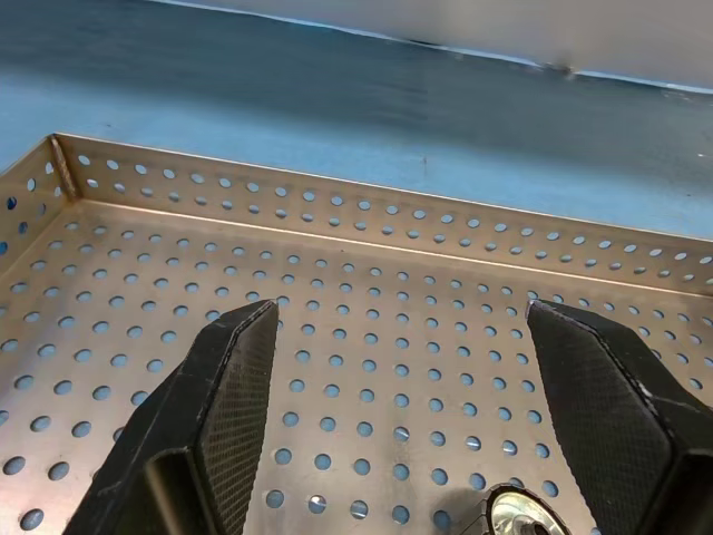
Give me the direct distance from the spot at pixel <671, 422> to the spot at pixel <58, 516>. (Unit: inches)
~6.7 in
Distance of the spot at pixel <626, 461> from the lens, in inches?
~2.6 in
How far is the spot at pixel <23, 371> from me, looking through this camera, in inches?
~6.8 in
State how much farther from the camera the spot at pixel <638, 291> is than the spot at pixel <671, 422>. (Unit: inches)
~7.8 in
What's the range from the camera to the spot at pixel <684, 356>, in inches?
~9.0 in
Work out how far the spot at pixel <155, 194> is from the spot at pixel <684, 356>. (Unit: inches)
~11.7 in
The spot at pixel <58, 516> or the spot at pixel <155, 194>: which one is farther away from the camera?
the spot at pixel <155, 194>
